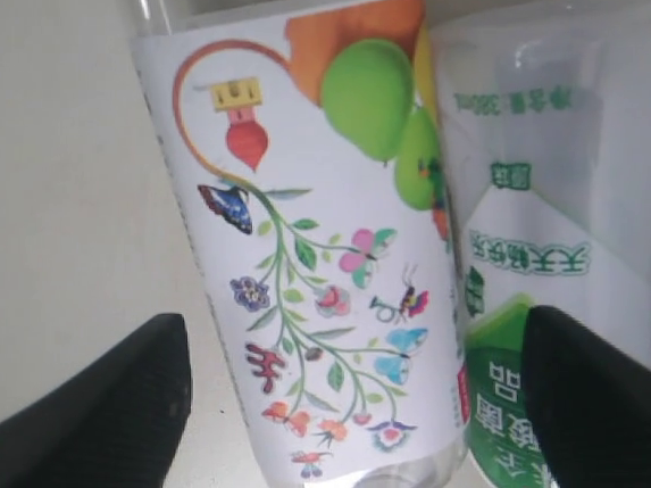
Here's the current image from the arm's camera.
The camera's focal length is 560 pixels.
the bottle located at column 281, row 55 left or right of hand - Left
